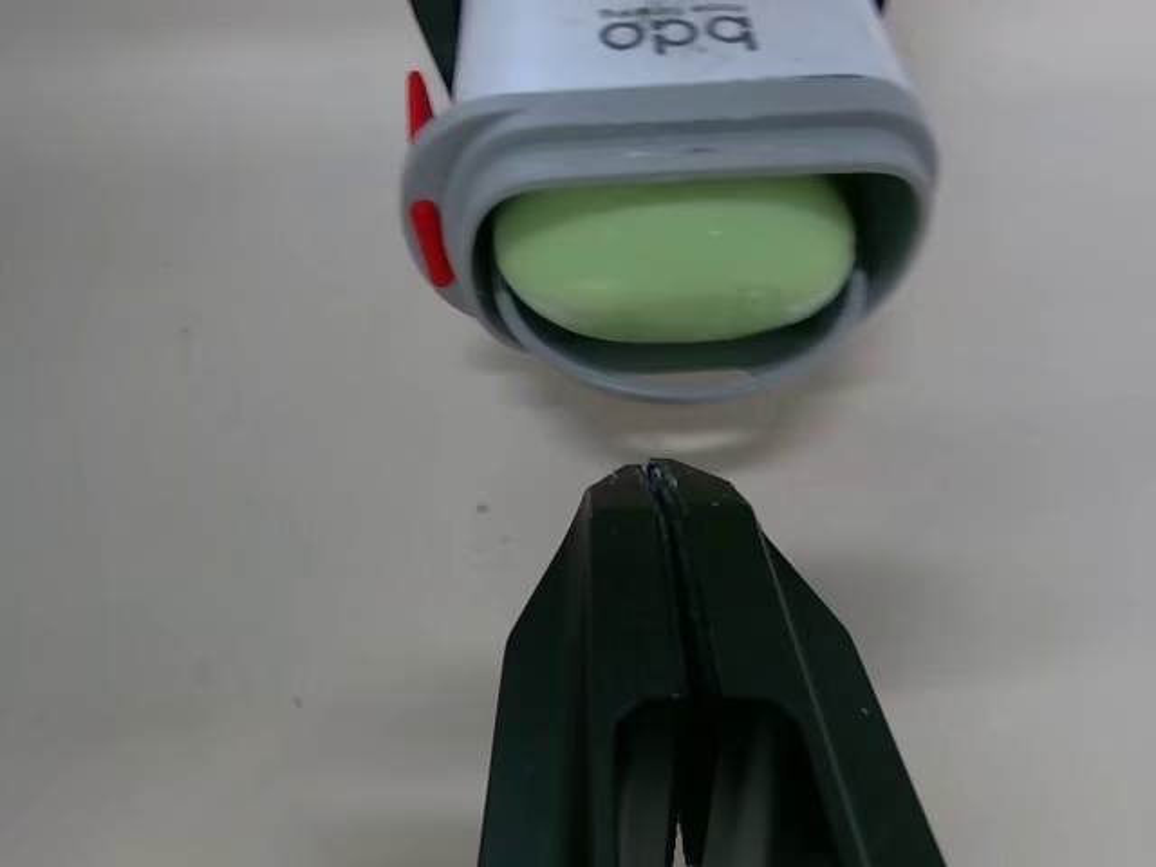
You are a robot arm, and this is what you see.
1. The soap at (x=692, y=261) width in cm? A rough figure will do. Reply in plain English.
The real width of the soap at (x=692, y=261) is roughly 2 centimeters.
